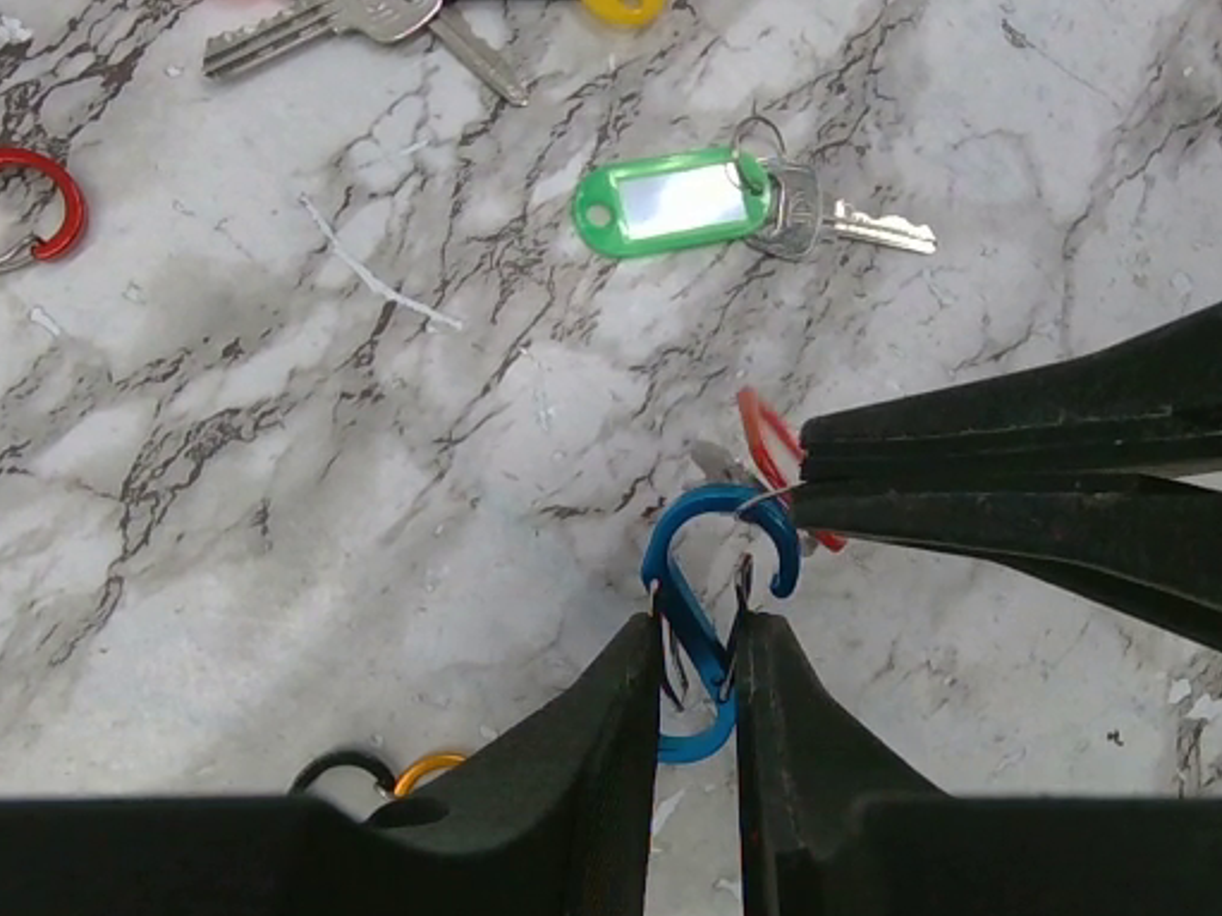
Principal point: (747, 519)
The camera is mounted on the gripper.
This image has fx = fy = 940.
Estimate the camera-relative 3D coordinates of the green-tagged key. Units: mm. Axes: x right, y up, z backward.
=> (-17, 76, -225)
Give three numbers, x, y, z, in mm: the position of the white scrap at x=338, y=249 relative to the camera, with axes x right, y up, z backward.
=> (-90, 59, -205)
